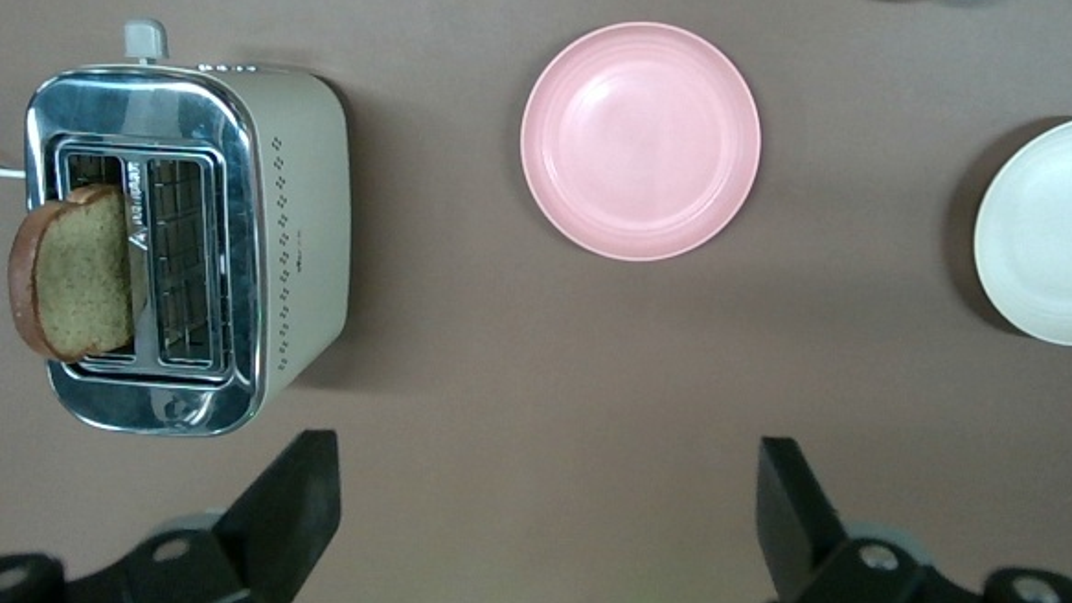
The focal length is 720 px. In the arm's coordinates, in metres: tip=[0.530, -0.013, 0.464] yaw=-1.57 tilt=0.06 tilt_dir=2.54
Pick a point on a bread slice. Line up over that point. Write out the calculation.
Bread slice: at (67, 261)
Spot straight below the gripper: (600, 206)
Offset right in the picture ≈ -0.323 m
Offset up in the picture ≈ -0.002 m
Picture right, in the arm's axes = (cos(yaw), sin(yaw)) = (cos(-1.57), sin(-1.57)) = (0.001, -1.000)
Picture up, in the arm's axes = (-sin(yaw), cos(yaw)) = (1.000, 0.001)
Move = offset right × picture right + offset up × picture up = -0.323 × (0.001, -1.000) + (-0.002) × (1.000, 0.001) = (-0.002, 0.323) m
Goal = tip + move = (0.530, -0.013) + (-0.002, 0.323) = (0.528, 0.310) m
Length of the move = √((-0.002)² + 0.323²) = 0.323 m
Already lined up (within 0.02 m)? 0.323 ≥ 0.02, so no
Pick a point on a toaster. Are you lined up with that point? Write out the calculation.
Toaster: at (227, 153)
Spot straight below the gripper: (600, 206)
Offset right in the picture ≈ -0.229 m
Offset up in the picture ≈ 0.061 m
Picture right, in the arm's axes = (cos(yaw), sin(yaw)) = (cos(-1.57), sin(-1.57)) = (0.001, -1.000)
Picture up, in the arm's axes = (-sin(yaw), cos(yaw)) = (1.000, 0.001)
Move = offset right × picture right + offset up × picture up = -0.229 × (0.001, -1.000) + 0.061 × (1.000, 0.001) = (0.061, 0.229) m
Goal = tip + move = (0.530, -0.013) + (0.061, 0.229) = (0.591, 0.216) m
Length of the move = √(0.061² + 0.229²) = 0.237 m
Lined up (within 0.02 m)? 0.237 ≥ 0.02, so no
